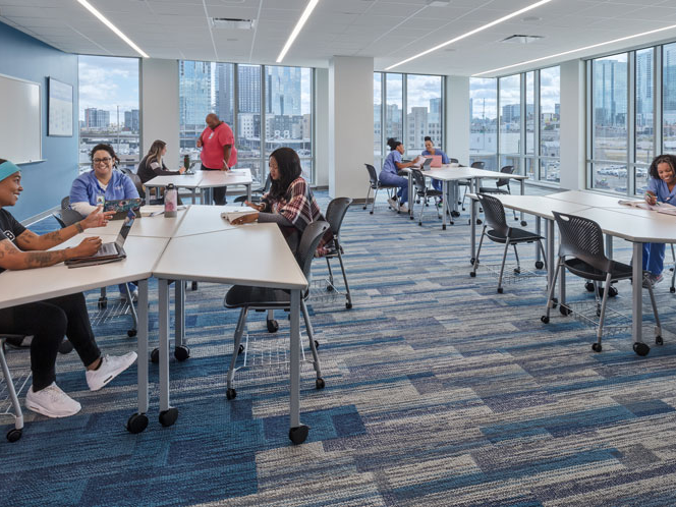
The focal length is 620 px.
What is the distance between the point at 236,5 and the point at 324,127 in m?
6.94

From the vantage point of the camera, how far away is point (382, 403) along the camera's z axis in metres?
2.86

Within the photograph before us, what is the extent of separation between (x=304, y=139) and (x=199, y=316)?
9.98 metres

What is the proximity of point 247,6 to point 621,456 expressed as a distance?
6.03 m

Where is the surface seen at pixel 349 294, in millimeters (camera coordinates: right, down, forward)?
(91, 314, 4695)

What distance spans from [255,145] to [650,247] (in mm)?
9692

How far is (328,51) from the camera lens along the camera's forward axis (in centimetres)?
1017

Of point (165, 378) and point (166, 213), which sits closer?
point (165, 378)

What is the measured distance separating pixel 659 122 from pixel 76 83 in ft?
32.2

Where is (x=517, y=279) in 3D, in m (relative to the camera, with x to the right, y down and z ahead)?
(1.56, 0.22, 5.29)

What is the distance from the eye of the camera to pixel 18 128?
8.09 meters

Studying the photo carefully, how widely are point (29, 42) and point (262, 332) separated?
6.87 metres

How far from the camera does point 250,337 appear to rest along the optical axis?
3.85 m

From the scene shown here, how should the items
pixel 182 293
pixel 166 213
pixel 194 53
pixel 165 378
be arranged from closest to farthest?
pixel 165 378 → pixel 182 293 → pixel 166 213 → pixel 194 53

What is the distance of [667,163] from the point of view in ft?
14.9

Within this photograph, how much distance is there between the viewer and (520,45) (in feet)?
31.3

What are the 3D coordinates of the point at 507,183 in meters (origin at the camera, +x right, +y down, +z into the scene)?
(2.50, -1.03, 9.02)

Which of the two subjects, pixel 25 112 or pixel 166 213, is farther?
pixel 25 112

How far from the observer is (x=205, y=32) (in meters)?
8.40

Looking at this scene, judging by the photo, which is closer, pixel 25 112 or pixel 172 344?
pixel 172 344

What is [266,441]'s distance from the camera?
2.52m

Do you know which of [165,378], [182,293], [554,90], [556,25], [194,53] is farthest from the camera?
[554,90]

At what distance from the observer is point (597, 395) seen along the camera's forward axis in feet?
9.49
